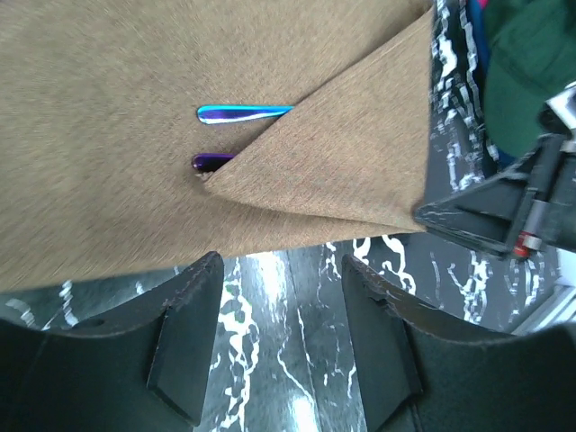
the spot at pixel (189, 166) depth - 0.219 meters.
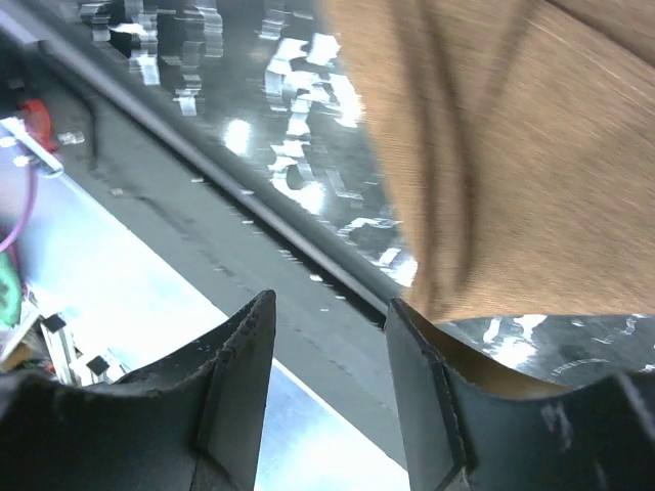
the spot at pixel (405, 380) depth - 0.109 meters.
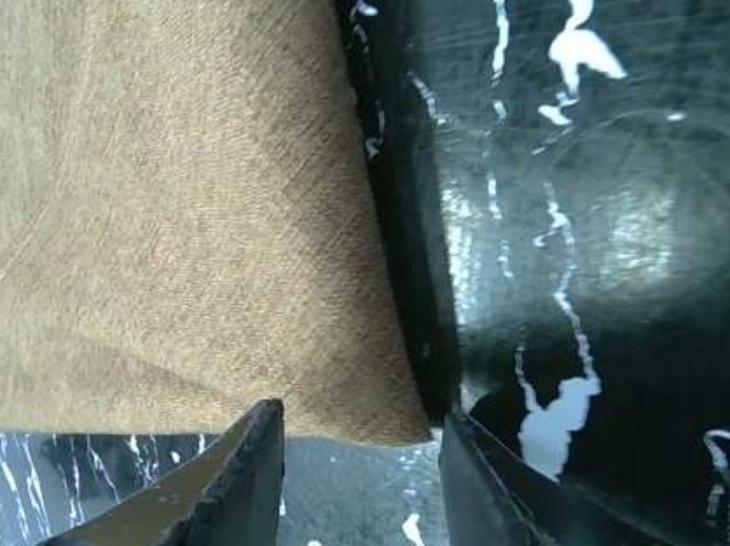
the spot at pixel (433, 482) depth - 0.158 meters.
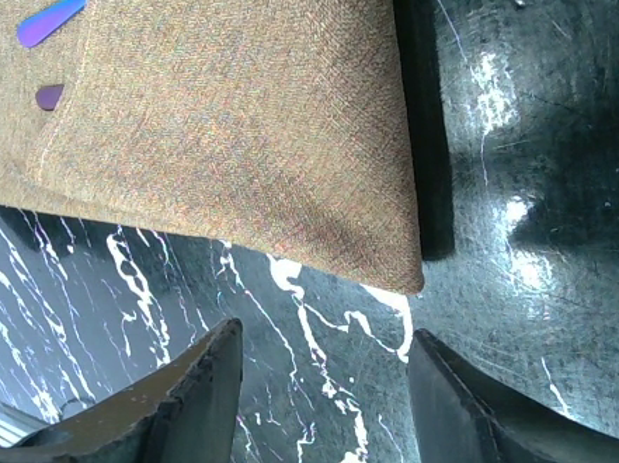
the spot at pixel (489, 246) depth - 0.163 meters.
